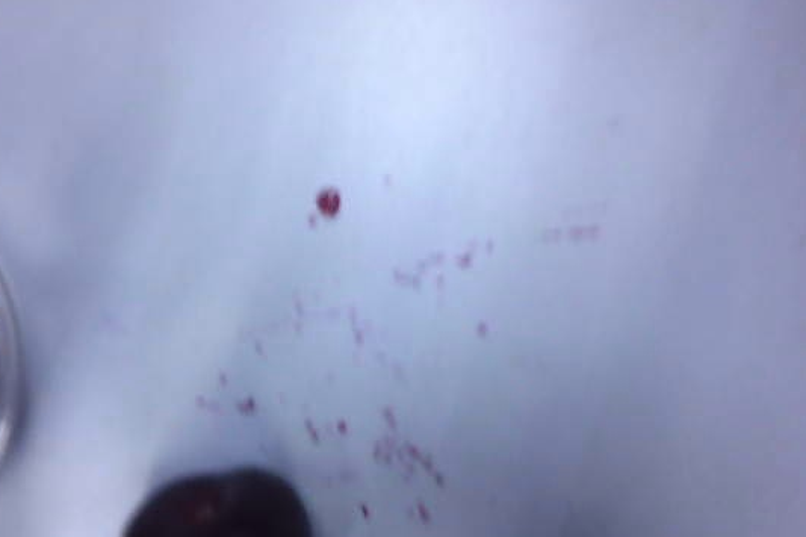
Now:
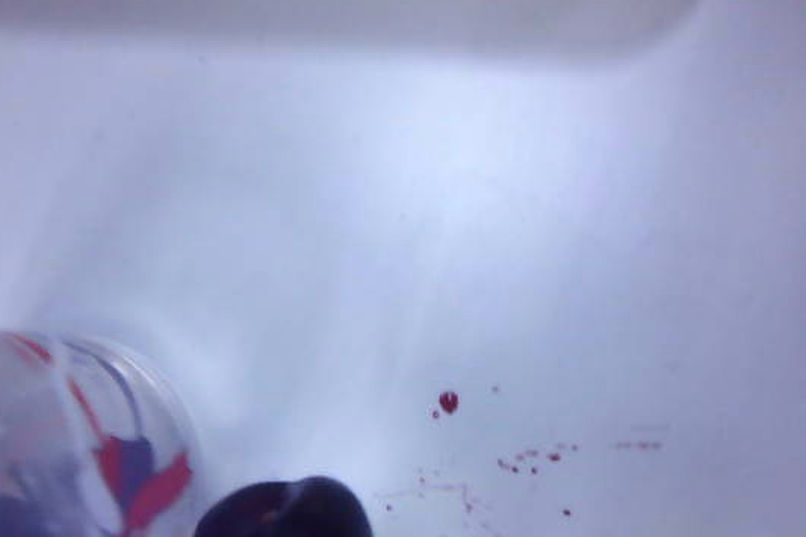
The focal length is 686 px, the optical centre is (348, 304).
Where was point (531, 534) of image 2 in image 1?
[438, 362]
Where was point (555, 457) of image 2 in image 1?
[467, 259]
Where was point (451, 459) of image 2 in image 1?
[334, 277]
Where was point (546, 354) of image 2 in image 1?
[449, 128]
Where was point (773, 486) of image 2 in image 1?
[739, 268]
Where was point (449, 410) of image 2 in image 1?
[331, 214]
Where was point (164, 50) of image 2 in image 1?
out of view
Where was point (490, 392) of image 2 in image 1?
[382, 184]
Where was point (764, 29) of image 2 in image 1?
out of view
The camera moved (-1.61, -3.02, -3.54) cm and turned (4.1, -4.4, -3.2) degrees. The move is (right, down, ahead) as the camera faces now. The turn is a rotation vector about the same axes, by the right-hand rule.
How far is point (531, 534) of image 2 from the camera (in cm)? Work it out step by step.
Same point in image 1: (438, 362)
Lens distortion: small
With the camera's turn undone = (438, 362) rotated by (-4.1, 4.4, 3.2) degrees = (488, 419)
Parallax in y = 419 - 534 = -115 px
Pixels from centre = 419 - 304 = 115 px
Depth = (focal length · move down - pixels from centre · move ahead) / parallax = (686 · (-3.02) - 115 · (-3.54)) / (-115) = (-2071.72 - (-407.1)) / (-115) = -1664.62 / (-115) = 14.5 cm
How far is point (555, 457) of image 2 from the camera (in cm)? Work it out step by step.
Same point in image 1: (467, 259)
Lens distortion: small
With the camera's turn undone = (467, 259) rotated by (-4.1, 4.4, 3.2) degrees = (523, 316)
Parallax in y = 316 - 457 = -141 px
Pixels from centre = 316 - 304 = 12 px
Depth = (focal length · move down - pixels from centre · move ahead) / parallax = (686 · (-3.02) - 12 · (-3.54)) / (-141) = (-2071.72 - (-42.48)) / (-141) = -2029.24 / (-141) = 14.4 cm
